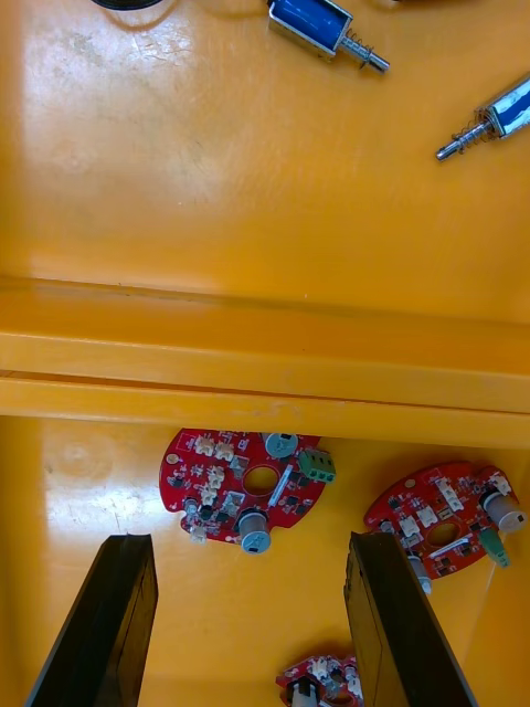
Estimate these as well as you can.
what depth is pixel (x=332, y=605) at 275 millimetres
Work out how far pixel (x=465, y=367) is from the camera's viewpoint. 159 millimetres
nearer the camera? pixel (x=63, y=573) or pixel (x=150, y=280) pixel (x=150, y=280)
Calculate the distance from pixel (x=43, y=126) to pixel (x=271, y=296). 126 millimetres
